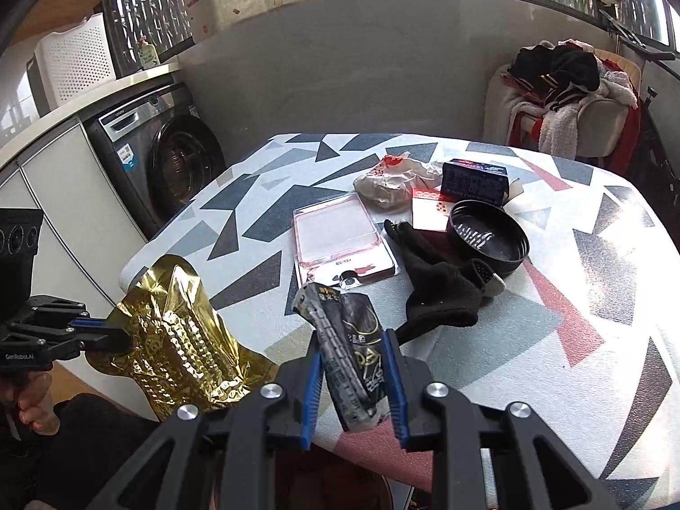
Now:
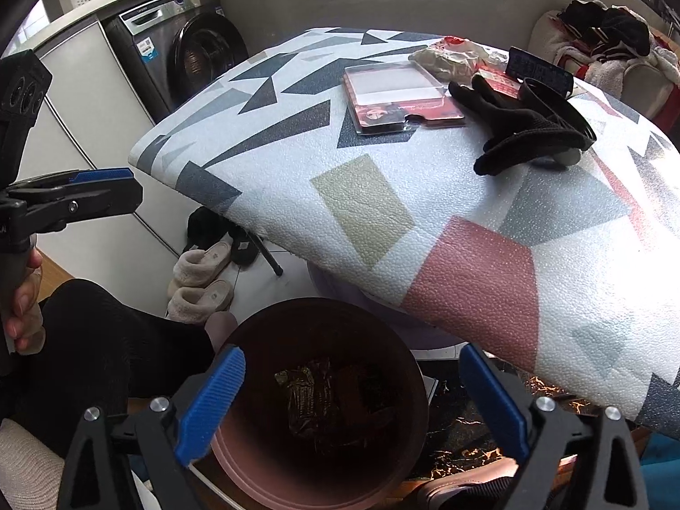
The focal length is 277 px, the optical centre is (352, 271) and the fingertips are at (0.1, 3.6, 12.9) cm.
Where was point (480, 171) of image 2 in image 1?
[399, 340]
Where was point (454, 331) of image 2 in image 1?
[372, 468]
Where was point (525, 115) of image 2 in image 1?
[440, 274]
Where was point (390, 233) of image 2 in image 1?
[322, 402]
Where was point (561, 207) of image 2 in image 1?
[477, 352]
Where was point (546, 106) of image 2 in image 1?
[466, 245]
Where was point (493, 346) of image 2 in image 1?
[401, 477]
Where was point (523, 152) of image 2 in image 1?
[433, 322]
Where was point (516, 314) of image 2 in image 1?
[418, 457]
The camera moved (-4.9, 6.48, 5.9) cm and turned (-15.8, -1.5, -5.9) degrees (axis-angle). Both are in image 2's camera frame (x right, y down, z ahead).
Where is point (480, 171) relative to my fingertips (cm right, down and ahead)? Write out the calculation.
Same point in image 1: (399, 340)
Lens distortion: too large to triangulate
Depth by eye: about 15.0 cm
Right of the camera: about 7.9 cm
Down from the camera: about -6.2 cm
From the fingertips = (right, down, depth) - fingertips = (7.9, -6.2, 15.0) - (0.1, 3.6, 12.9) = (7.8, -9.8, 2.1) cm
Would closing now pinch that exact spot? no
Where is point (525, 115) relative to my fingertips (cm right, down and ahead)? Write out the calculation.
Same point in image 1: (440, 274)
Lens distortion: too large to triangulate
Depth by eye: about 15.0 cm
Right of the camera: about 12.8 cm
Down from the camera: about -11.6 cm
From the fingertips = (right, down, depth) - fingertips = (12.8, -11.6, 15.0) - (0.1, 3.6, 12.9) = (12.7, -15.2, 2.1) cm
Would closing now pinch that exact spot? no
